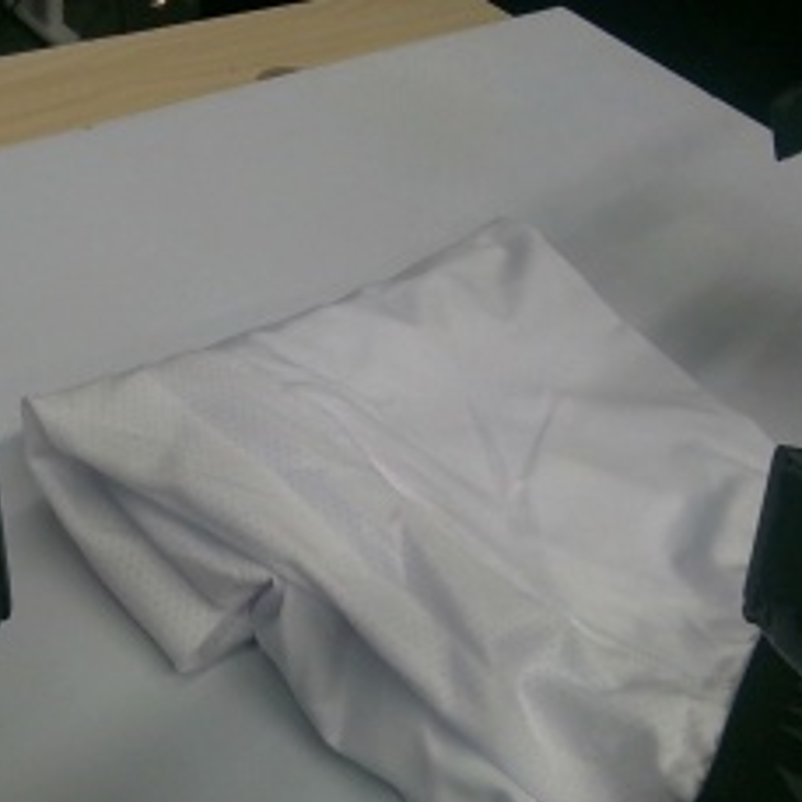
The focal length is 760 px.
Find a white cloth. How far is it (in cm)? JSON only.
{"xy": [425, 488], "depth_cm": 21.9}
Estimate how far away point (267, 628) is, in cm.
18.6
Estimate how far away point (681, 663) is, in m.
0.204
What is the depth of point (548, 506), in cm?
23.8
